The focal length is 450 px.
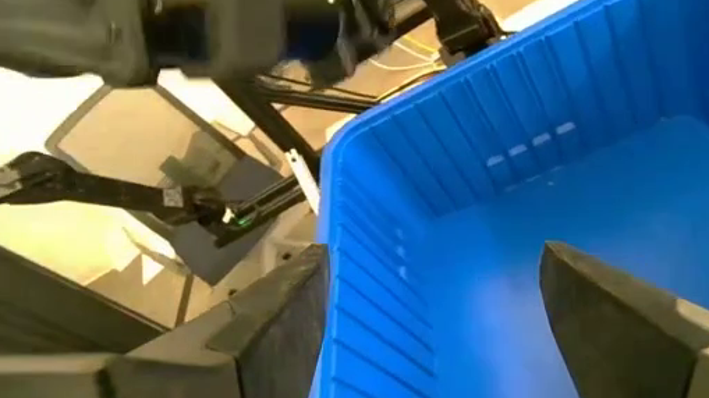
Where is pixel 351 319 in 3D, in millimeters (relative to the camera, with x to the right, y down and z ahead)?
(-1, 111, 427)

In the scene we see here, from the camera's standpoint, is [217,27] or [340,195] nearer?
[217,27]

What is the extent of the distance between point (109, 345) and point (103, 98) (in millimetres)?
1140

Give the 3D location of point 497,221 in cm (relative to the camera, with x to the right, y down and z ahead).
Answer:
(19.4, 3.1, 59.7)

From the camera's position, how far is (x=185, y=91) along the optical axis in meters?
1.972

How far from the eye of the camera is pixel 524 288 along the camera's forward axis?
0.519 meters

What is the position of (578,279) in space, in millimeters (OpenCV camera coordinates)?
(43, 15, 84)

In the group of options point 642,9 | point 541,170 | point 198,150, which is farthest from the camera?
point 198,150

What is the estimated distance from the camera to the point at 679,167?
486 mm

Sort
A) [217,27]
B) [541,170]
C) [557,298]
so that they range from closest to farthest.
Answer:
[557,298] < [217,27] < [541,170]

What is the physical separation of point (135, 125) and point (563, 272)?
2.037 meters

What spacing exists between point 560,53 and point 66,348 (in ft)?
7.501

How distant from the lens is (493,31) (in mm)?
691

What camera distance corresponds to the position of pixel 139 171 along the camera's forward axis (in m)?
1.915

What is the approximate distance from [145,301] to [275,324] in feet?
10.442

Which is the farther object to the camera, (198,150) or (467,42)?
(198,150)

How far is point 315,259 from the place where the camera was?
0.094 metres

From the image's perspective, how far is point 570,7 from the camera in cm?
45.1

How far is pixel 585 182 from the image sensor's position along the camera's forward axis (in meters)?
0.549

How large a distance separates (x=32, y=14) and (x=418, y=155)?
0.469m

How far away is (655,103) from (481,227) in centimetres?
26.3

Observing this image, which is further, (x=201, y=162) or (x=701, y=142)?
(x=201, y=162)

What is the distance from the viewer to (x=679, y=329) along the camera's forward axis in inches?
2.40
